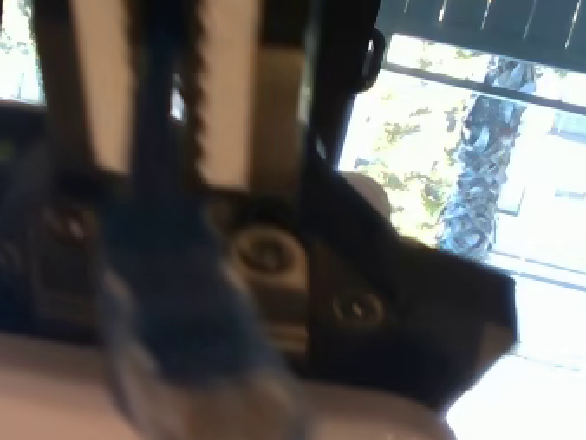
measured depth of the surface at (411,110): 2.9m.
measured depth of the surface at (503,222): 2.9m.
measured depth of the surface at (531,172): 2.9m.
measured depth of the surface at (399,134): 2.9m.
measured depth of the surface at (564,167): 2.8m.
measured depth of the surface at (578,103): 2.8m.
